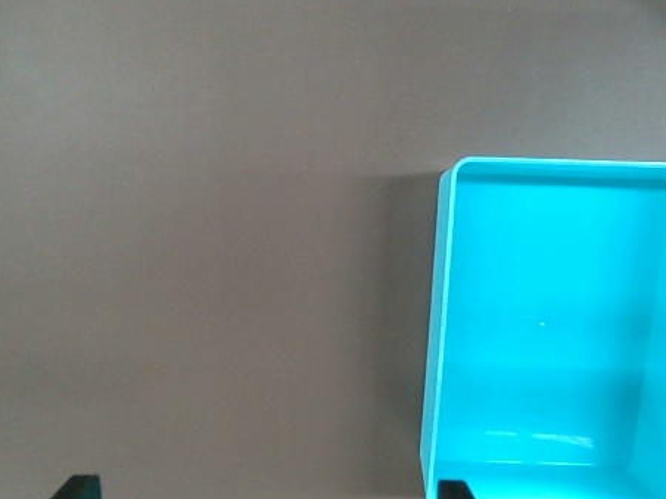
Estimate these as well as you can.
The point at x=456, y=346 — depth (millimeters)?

The camera is 577mm from the point at x=456, y=346.

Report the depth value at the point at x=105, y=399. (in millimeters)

580mm.

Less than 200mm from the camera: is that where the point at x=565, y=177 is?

No.

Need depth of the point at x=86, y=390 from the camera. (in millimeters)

I'd say 579mm.

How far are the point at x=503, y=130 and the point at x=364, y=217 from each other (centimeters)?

Somewhere around 15.3cm.

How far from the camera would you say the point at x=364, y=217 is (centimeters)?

Depth: 55.9cm.

